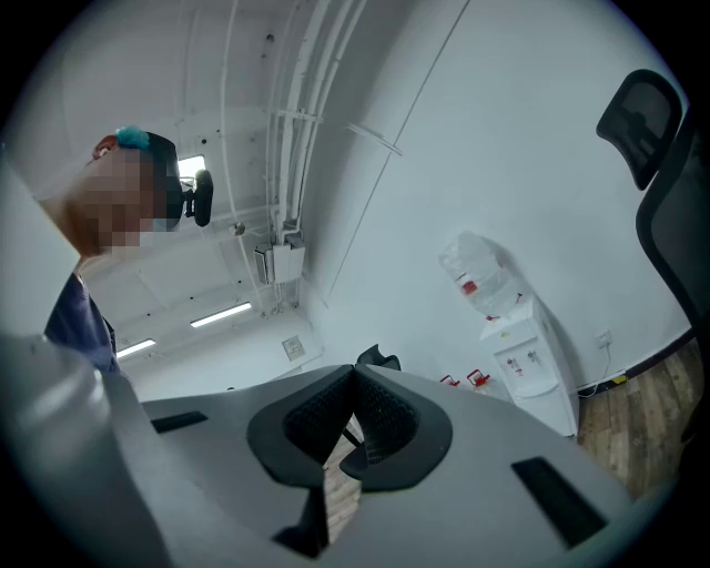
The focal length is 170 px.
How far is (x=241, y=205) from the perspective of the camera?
2.043m

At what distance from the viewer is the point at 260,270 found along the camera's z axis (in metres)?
2.526

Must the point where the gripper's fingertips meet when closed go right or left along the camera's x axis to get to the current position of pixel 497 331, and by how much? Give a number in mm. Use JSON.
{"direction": "right", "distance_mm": 675}

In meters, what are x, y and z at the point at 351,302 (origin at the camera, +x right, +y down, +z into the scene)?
(-0.061, 0.262, 2.301)

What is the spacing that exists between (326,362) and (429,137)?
512.6cm

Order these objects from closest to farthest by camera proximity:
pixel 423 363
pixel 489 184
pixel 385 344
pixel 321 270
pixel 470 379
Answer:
pixel 489 184
pixel 470 379
pixel 423 363
pixel 385 344
pixel 321 270

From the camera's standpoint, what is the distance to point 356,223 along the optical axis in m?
1.671

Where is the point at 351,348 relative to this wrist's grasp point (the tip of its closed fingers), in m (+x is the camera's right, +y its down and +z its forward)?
(-0.070, 1.105, 2.736)

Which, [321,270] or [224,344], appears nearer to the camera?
[321,270]

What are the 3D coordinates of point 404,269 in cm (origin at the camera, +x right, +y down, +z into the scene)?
(41.2, -12.1, 137.6)

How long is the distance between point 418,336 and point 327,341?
110.84 inches

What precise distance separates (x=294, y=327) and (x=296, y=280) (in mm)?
1474

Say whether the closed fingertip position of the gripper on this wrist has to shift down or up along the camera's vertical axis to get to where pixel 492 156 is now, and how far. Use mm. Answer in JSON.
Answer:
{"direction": "up", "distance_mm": 707}

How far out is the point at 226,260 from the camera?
249.1 centimetres

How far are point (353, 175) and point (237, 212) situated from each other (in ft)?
5.694

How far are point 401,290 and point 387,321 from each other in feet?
1.523

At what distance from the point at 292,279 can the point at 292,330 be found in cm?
191.4

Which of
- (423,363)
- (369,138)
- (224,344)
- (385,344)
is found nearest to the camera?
(369,138)

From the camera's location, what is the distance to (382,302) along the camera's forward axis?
1.760m

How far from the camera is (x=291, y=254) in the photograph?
251.8 cm

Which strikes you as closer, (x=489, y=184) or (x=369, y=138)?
(x=489, y=184)

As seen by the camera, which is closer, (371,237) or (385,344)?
(371,237)

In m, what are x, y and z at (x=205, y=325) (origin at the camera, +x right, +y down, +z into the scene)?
(-3.378, 0.954, 2.978)

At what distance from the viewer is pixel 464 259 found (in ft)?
2.364

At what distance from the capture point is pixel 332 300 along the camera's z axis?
9.103ft

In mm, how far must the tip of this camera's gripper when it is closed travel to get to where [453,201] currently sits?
1120

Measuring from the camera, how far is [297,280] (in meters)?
3.789
